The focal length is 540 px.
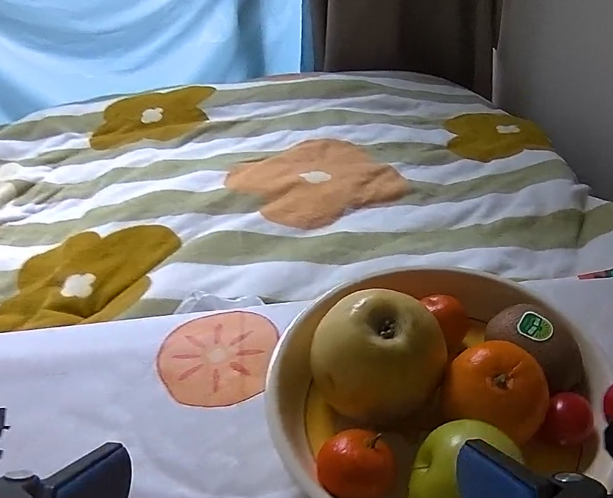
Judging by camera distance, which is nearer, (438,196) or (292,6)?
(438,196)

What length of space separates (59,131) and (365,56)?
33.00 inches

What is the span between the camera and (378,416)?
26.6cm

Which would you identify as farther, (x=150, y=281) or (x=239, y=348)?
(x=150, y=281)

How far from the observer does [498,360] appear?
257mm

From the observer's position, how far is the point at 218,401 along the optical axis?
1.015 ft

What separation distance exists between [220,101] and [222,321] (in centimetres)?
89.0

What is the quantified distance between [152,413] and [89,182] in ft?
2.498

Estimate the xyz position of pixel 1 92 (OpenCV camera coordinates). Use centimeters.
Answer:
(-93.0, -52.0, 141.8)

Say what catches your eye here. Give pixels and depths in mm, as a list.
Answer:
- small tomato (566, 419): 253 mm
- flowered striped duvet (160, 188): 894 mm
- big yellow apple (378, 356): 258 mm
- cream bowl (285, 402): 273 mm
- blue sheet (88, 10): 1363 mm
- kiwi (536, 336): 284 mm

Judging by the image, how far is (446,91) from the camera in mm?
1258

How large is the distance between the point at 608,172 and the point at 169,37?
122.4 cm

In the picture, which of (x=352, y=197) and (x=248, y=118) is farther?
(x=248, y=118)

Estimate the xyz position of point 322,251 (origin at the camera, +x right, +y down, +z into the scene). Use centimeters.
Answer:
(2.3, 0.4, 74.0)

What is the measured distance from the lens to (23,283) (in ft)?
2.390

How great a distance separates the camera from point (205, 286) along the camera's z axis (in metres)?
0.670

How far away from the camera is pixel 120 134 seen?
3.614 feet

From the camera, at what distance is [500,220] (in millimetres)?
778
